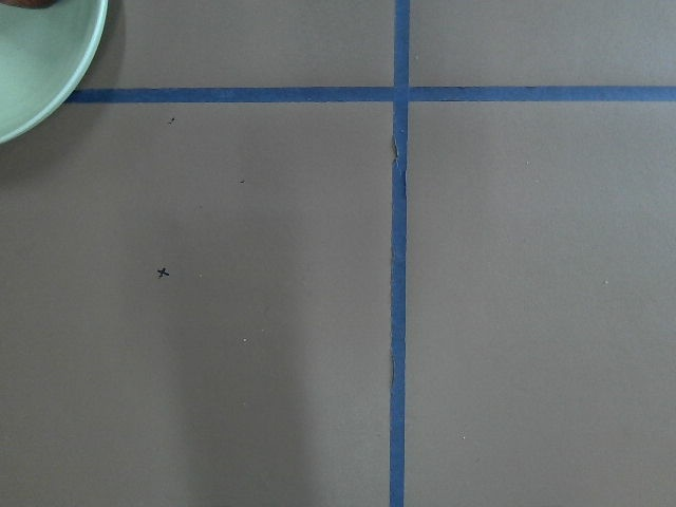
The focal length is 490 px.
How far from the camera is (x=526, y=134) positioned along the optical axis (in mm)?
333

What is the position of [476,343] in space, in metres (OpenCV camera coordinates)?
(0.095, 0.064, 0.339)

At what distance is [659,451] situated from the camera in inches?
13.33

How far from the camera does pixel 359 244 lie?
33.8cm

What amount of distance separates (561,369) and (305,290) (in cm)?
18.5

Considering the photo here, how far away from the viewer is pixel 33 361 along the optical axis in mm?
348

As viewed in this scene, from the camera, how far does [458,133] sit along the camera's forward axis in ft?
1.095

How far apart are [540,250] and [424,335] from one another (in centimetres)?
9.9

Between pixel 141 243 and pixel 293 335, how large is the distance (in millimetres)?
125

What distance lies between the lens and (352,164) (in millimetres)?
336

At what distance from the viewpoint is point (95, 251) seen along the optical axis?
0.344 metres

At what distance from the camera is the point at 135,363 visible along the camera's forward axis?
346 millimetres

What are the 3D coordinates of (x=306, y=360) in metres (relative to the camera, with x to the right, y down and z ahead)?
(-0.023, 0.076, 0.343)

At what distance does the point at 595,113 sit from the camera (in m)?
0.331

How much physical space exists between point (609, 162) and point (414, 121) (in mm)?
136

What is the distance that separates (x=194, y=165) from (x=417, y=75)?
165 mm

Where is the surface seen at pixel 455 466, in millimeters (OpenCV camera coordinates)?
(82, 151, 343)

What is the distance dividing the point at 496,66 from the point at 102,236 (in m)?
0.297
